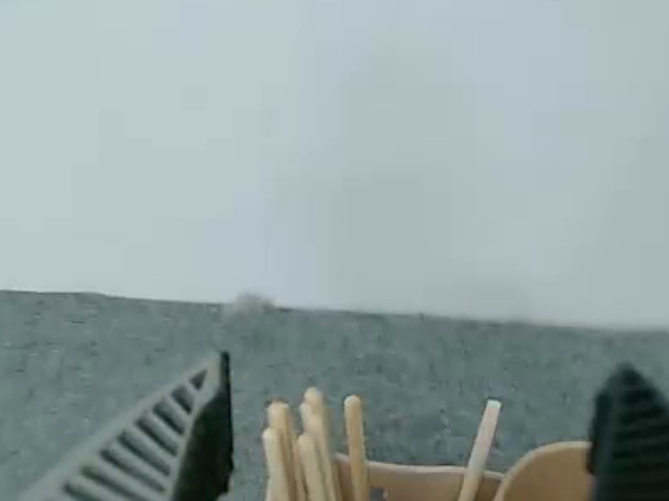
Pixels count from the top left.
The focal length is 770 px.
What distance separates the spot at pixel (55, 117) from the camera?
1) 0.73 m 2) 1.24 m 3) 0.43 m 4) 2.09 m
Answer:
3
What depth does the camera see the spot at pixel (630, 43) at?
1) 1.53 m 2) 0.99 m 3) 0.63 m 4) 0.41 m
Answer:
4
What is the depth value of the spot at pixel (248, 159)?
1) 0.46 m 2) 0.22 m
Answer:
1
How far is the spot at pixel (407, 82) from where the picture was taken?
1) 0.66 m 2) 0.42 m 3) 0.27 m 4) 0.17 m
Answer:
2
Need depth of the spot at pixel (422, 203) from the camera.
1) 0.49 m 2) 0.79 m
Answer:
1
